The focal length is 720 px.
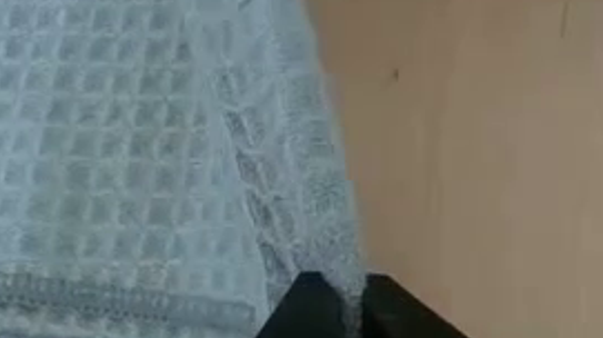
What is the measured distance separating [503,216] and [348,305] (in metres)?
0.08

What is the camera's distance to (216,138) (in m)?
0.15

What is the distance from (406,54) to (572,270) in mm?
62

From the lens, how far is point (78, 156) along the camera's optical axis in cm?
15.9

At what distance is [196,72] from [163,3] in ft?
0.06

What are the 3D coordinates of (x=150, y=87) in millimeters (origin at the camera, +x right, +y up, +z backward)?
(-34, 18, -161)

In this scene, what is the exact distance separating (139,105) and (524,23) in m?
0.09

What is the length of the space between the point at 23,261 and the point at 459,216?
0.316 ft

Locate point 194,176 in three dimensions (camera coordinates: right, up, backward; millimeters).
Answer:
(-23, -2, -155)

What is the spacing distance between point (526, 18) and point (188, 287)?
3.98 inches

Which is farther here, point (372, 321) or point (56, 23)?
point (56, 23)

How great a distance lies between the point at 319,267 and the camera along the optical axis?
10.8 cm

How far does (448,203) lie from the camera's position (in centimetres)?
16.3

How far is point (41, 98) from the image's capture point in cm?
16.3

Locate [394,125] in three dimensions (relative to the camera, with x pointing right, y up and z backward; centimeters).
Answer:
(2.1, 1.0, -16.8)

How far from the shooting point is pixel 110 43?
0.540ft

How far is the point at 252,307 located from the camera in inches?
5.76

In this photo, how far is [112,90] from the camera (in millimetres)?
162

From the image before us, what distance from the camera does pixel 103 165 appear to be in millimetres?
158

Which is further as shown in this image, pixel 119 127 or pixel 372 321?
pixel 119 127

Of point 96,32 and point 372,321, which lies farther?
point 96,32
